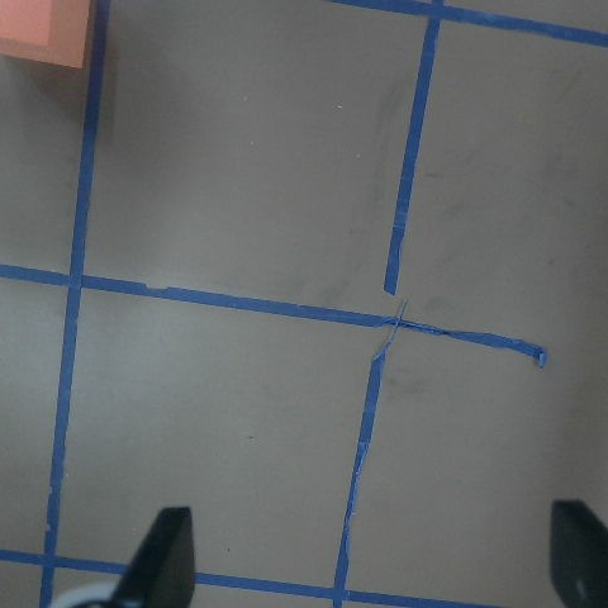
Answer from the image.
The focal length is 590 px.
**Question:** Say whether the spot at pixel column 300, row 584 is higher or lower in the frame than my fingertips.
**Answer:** lower

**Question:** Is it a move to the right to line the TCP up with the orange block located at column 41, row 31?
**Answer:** no

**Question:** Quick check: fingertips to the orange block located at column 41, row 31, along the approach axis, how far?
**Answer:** about 23.8 cm

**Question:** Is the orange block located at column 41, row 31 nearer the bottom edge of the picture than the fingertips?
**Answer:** no

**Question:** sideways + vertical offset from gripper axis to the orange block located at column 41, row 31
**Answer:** left: 19.6 cm and up: 21.1 cm

